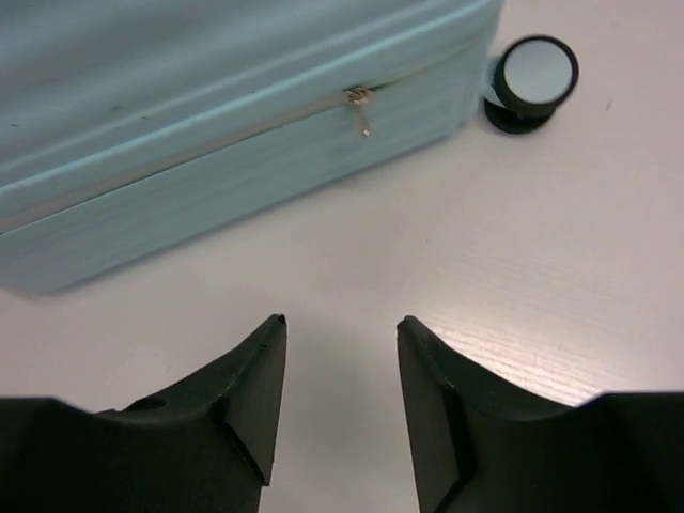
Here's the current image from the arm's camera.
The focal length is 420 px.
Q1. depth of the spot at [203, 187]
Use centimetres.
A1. 27.3cm

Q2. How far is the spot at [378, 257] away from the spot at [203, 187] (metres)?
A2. 0.134m

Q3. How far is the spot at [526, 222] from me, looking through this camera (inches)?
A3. 12.1in

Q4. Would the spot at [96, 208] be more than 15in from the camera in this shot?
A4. no

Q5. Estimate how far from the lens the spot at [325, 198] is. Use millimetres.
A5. 340mm

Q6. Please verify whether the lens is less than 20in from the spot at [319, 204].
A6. yes

